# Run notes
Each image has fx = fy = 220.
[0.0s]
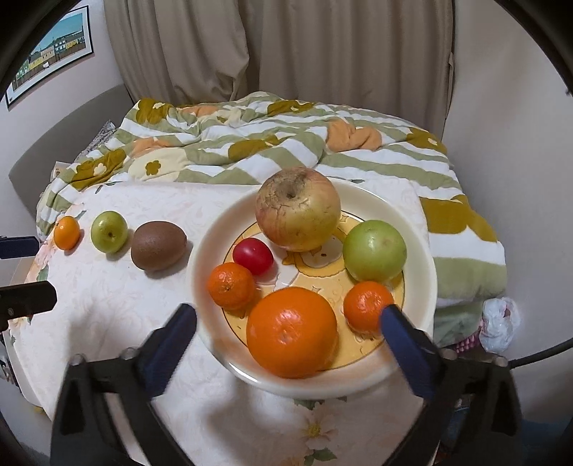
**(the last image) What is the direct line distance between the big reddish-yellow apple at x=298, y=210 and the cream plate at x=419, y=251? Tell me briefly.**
About 4.3 in apart.

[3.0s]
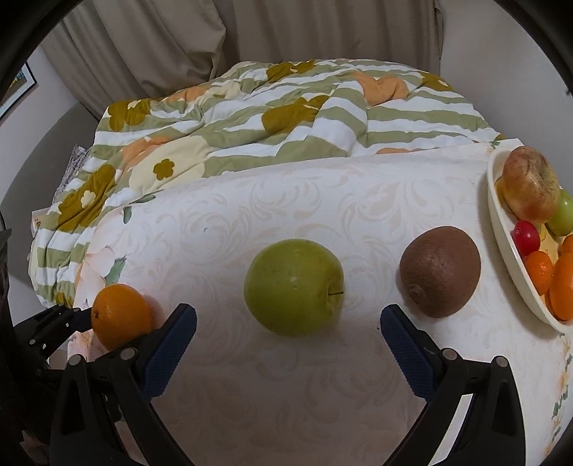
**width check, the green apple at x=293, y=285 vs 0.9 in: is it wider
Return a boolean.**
True

